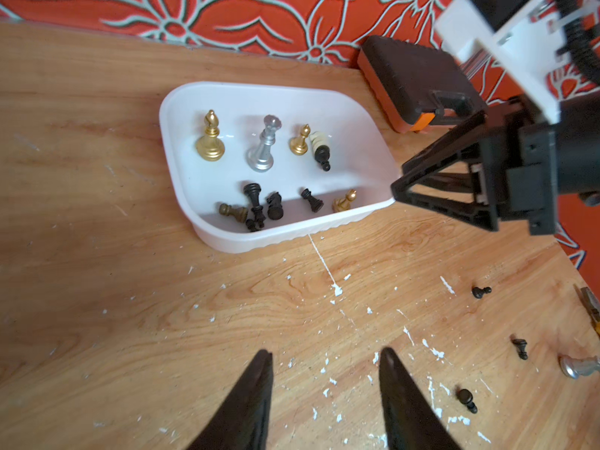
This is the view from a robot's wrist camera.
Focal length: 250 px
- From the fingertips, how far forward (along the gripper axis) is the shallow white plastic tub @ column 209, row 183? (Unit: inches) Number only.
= 7.8
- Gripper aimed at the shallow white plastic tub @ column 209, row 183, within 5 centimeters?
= no
